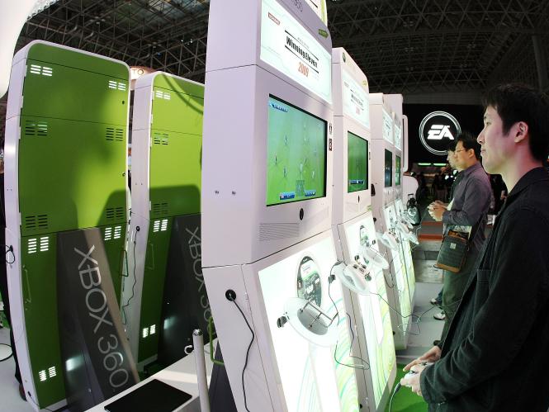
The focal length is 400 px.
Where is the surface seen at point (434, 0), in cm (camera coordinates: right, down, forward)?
(523, -671, 1309)

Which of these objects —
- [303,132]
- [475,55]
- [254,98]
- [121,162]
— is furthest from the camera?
[475,55]

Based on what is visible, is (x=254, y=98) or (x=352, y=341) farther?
(x=352, y=341)

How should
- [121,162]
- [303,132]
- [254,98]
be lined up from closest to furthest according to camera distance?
[254,98]
[303,132]
[121,162]

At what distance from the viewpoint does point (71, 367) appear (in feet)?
8.41

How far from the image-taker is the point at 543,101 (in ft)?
4.05

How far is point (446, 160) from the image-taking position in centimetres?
1212

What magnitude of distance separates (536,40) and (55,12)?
15.7 meters

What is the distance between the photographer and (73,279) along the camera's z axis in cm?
250

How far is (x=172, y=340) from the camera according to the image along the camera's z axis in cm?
338

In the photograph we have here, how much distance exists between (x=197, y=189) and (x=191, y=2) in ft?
37.6

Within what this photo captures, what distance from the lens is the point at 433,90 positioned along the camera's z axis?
22345mm

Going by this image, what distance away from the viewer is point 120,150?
2988mm

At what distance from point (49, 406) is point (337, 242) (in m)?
2.06

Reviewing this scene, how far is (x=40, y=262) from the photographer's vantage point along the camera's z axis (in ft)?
8.04

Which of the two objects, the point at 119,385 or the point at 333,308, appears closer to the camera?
the point at 333,308

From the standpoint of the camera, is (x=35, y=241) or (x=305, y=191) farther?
(x=35, y=241)

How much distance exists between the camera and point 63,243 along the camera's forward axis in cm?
251

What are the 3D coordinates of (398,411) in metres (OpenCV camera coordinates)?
(0.84, 1.39, 2.73)

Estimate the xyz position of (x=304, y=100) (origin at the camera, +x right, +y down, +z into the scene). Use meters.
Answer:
(0.12, -0.43, 1.65)

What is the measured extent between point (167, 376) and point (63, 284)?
891 mm

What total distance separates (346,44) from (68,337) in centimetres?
1543

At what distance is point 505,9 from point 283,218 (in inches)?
581
